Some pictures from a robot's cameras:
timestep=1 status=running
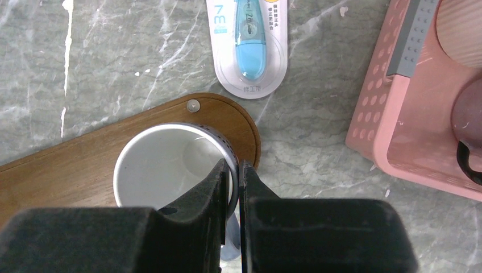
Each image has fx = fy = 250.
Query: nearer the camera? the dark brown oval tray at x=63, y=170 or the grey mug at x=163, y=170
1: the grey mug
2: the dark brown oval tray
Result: 1
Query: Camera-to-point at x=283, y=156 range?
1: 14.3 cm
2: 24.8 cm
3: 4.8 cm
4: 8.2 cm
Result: 2
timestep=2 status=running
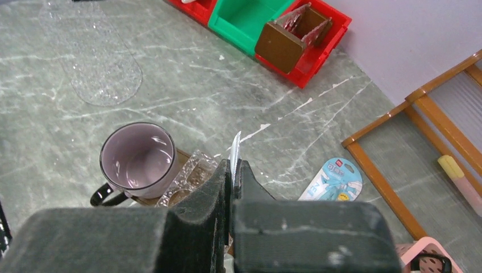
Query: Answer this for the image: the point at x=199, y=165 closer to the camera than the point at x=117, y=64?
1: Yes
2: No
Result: 1
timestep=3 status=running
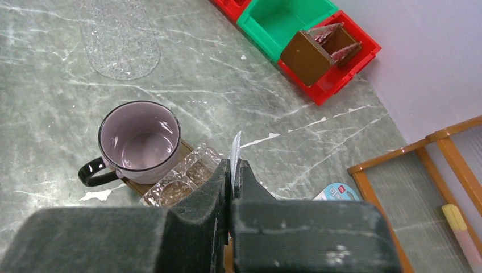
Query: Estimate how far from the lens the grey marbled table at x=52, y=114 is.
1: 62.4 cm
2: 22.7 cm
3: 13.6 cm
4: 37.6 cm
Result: 4
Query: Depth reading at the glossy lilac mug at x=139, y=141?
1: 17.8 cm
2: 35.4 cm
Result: 2
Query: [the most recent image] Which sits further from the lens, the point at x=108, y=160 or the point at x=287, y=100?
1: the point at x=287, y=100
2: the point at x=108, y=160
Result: 1
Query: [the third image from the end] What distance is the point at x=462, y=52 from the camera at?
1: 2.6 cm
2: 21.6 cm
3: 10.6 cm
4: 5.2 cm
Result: 2
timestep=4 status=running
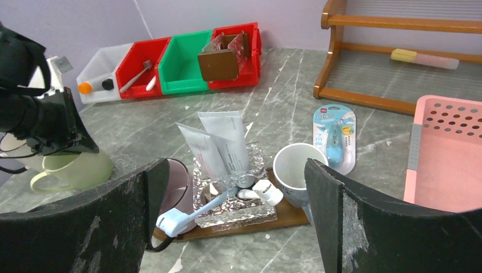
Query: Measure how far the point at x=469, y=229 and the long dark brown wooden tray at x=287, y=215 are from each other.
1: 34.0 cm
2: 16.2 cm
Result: 1
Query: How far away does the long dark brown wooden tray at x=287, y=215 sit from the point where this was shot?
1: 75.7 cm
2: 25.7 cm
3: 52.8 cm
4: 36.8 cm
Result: 4
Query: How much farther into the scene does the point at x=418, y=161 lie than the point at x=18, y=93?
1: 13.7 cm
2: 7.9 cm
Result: 2
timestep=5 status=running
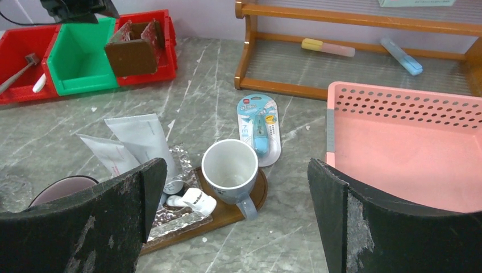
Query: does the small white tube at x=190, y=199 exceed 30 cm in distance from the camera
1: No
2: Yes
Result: 1
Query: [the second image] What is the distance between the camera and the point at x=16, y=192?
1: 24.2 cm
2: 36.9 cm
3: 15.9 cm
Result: 2
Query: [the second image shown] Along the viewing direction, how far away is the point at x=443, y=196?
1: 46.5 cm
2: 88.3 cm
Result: 1
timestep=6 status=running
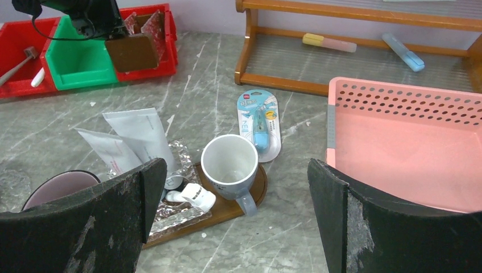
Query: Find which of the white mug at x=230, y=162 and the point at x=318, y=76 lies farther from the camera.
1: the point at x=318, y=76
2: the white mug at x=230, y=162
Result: 1
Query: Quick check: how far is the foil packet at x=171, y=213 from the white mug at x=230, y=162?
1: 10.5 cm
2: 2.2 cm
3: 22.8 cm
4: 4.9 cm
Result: 1
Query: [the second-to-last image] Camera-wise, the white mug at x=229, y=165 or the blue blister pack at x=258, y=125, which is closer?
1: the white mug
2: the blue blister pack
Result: 1
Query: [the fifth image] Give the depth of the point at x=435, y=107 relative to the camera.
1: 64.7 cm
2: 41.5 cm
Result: 2
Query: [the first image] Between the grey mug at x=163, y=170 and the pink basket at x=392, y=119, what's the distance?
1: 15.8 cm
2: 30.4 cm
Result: 1
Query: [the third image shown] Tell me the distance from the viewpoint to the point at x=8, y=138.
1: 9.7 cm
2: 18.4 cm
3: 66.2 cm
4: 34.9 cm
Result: 4
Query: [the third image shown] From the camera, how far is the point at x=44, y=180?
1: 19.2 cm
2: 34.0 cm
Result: 2
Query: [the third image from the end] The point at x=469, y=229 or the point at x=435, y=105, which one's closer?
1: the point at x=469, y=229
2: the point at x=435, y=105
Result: 1
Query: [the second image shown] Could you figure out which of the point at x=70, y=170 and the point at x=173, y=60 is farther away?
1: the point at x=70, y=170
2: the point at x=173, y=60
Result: 2
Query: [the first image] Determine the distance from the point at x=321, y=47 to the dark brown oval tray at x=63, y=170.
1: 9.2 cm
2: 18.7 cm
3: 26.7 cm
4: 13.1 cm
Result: 3
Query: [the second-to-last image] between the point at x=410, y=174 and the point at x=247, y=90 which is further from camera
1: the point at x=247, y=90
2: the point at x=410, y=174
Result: 1
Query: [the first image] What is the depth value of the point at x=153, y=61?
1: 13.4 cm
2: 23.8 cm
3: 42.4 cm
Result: 2
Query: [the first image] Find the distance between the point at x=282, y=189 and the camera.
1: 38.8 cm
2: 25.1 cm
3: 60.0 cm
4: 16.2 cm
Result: 2
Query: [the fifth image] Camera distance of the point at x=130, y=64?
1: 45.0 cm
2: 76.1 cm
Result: 1
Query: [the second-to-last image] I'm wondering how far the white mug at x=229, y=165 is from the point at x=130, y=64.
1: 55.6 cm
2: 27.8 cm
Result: 2
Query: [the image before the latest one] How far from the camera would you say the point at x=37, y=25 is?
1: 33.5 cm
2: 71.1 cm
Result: 2
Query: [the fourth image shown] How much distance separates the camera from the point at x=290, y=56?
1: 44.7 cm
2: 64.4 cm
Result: 2
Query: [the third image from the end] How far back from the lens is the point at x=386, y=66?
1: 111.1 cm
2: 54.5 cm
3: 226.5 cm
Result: 2
